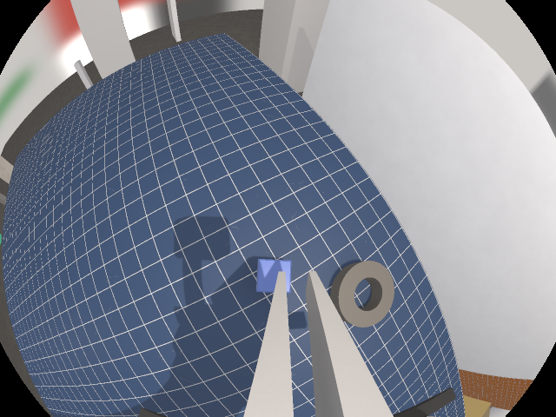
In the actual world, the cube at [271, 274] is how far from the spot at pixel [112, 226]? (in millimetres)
Close to 181 mm.
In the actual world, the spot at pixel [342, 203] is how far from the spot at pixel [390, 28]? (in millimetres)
Close to 511 mm.
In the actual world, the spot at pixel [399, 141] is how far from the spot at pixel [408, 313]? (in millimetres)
Close to 488 mm.
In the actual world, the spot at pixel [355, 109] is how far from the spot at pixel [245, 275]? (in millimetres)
Close to 627 mm.
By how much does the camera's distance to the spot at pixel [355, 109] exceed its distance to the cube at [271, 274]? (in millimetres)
410 mm farther.
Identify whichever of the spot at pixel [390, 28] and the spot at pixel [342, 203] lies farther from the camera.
The spot at pixel [390, 28] is further away.
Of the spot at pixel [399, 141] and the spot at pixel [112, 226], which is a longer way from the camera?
The spot at pixel [399, 141] is deeper.
